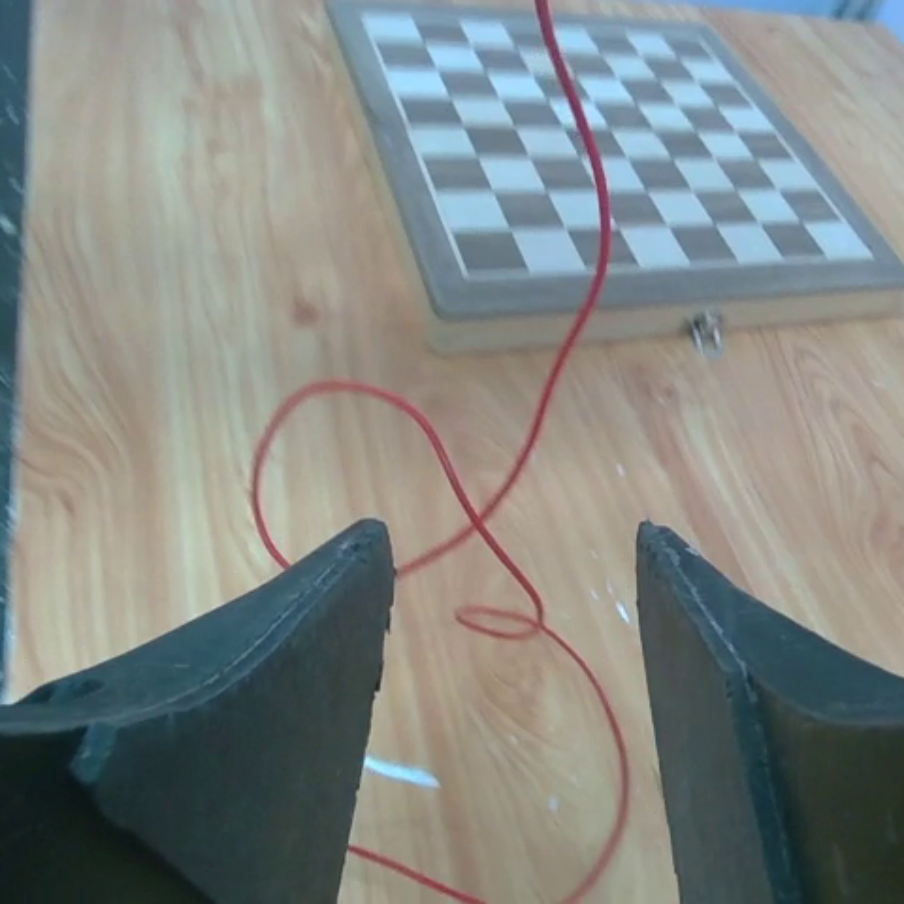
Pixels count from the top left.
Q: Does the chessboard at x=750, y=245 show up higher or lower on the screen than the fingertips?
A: The chessboard at x=750, y=245 is higher in the photo.
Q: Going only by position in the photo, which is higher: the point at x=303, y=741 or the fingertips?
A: In the photo, the fingertips appear higher than the point at x=303, y=741.
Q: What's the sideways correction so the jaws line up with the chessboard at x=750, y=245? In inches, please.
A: Best guess: 4.7 inches to the right.
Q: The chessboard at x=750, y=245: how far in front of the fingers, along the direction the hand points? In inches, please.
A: 11.5 inches.
